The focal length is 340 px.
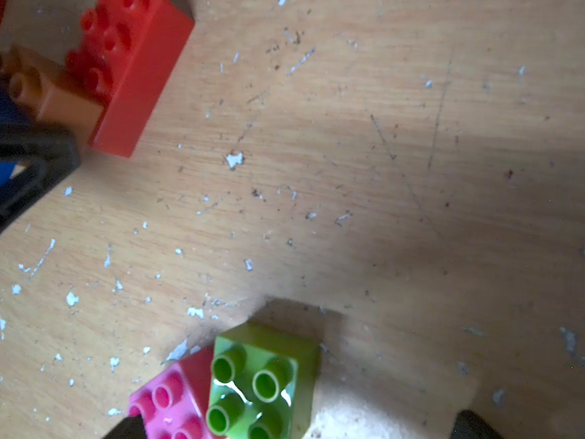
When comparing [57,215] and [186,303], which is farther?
[57,215]

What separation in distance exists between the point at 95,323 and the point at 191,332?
0.061m

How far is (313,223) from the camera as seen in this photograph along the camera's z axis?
121 millimetres

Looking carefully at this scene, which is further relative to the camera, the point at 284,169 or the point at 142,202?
the point at 142,202

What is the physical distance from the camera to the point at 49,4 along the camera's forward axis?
0.184m

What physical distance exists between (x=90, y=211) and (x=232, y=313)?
0.305 feet

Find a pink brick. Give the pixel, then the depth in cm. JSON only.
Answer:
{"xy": [170, 424], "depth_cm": 11.9}

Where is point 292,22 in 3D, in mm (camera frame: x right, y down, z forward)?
(0, -67, 127)

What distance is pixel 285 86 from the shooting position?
0.417 ft

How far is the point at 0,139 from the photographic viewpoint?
10.4 centimetres

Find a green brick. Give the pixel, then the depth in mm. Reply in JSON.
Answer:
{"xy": [264, 389], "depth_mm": 101}

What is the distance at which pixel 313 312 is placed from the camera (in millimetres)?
119

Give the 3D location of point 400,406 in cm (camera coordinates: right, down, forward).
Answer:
(3.5, 5.7, 10.6)

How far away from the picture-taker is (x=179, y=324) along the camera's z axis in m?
0.143

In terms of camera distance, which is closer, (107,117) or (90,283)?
(107,117)

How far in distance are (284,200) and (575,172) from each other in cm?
8.6

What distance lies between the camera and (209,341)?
0.136 m

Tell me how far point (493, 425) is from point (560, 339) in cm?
3.0

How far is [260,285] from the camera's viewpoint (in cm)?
12.8
